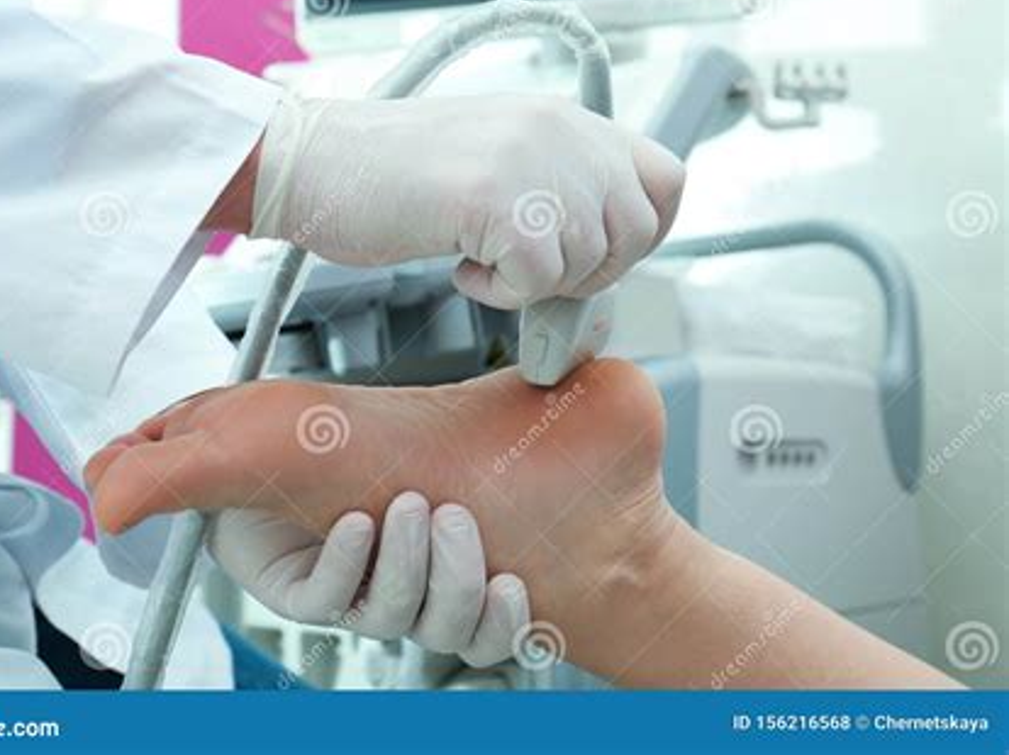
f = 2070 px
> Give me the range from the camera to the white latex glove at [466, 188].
Roughly 33.0 in from the viewpoint.
